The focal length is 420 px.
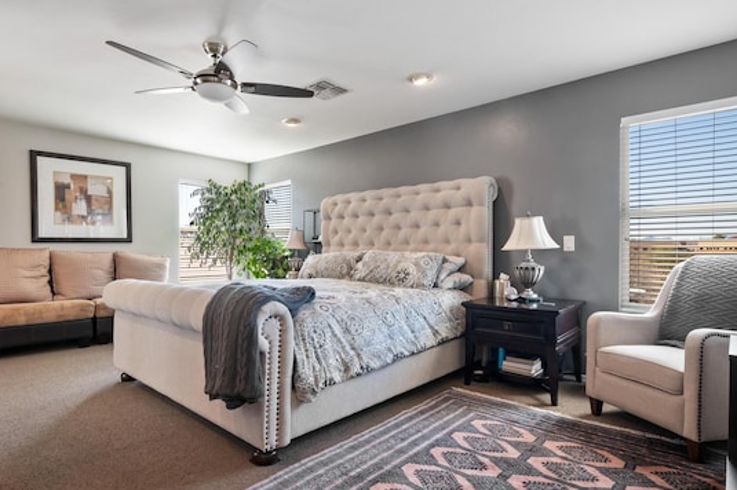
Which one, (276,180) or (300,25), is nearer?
(300,25)

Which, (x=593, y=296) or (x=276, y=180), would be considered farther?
(x=276, y=180)

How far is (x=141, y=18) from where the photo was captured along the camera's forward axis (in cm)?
245

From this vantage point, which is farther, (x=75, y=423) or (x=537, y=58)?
(x=537, y=58)

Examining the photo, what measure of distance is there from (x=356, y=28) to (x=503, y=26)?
905mm

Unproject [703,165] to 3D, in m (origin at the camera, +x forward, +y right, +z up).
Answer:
(2.98, 2.31, 0.55)

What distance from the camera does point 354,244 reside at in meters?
4.75

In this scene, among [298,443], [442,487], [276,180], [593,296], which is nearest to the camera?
[442,487]

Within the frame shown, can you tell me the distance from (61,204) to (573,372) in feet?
18.6

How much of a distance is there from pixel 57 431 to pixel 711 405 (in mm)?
3490

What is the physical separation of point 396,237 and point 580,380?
207 cm

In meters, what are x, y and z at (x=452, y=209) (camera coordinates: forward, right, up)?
(3.97, 0.79, 0.33)

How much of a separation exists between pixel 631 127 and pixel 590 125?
28 cm

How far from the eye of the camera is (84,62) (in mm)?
2991

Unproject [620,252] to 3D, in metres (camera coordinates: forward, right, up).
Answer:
(3.27, 1.93, -0.06)

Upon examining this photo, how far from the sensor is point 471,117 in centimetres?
407

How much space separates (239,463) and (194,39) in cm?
256

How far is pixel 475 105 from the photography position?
4006mm

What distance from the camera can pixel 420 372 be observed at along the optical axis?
3028 millimetres

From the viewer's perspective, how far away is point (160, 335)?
274 cm

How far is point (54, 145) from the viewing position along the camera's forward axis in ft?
15.5

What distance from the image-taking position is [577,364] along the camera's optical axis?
3.37m

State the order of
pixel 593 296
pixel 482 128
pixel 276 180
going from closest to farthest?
pixel 593 296
pixel 482 128
pixel 276 180
